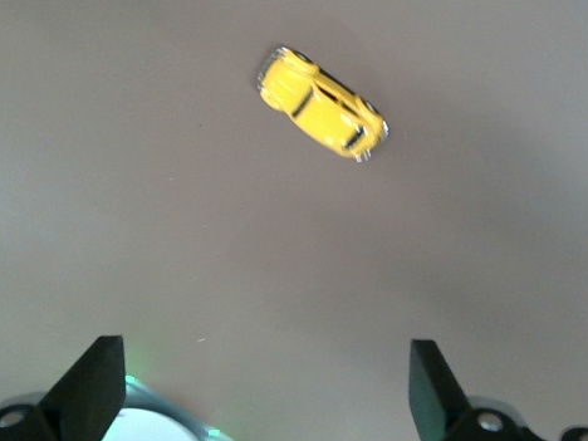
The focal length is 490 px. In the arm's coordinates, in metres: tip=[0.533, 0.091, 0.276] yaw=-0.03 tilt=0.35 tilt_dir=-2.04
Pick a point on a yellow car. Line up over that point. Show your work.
Yellow car: pixel (334, 114)
Going straight down, the gripper lands at: (332, 123)
Error right in the picture ~ 0.001 m
Error up in the picture ~ 0.007 m
Picture right, in the arm's axes = (cos(yaw), sin(yaw)) = (cos(-0.03), sin(-0.03)) = (1.000, -0.030)
Picture up, in the arm's axes = (-sin(yaw), cos(yaw)) = (0.030, 1.000)
Move = error right * picture right + error up * picture up = 0.001 * (1.000, -0.030) + 0.007 * (0.030, 1.000) = (0.001, 0.007) m
New position = tip + move = (0.533, 0.091) + (0.001, 0.007) = (0.534, 0.098) m
Distance to move = sqrt(0.001**2 + 0.007**2) = 0.007 m
Lined up before the move (within 0.02 m)? 0.007 < 0.02, so yes
